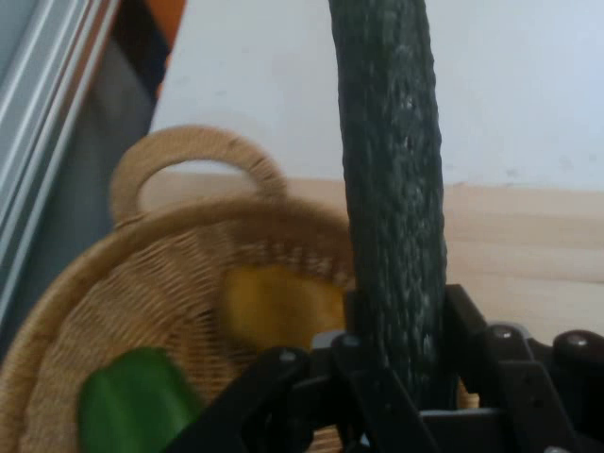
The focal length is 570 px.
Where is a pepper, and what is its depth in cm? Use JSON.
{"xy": [133, 402], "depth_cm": 31.7}
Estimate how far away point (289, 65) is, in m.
0.486
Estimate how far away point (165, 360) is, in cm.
34.5
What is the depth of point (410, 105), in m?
0.157
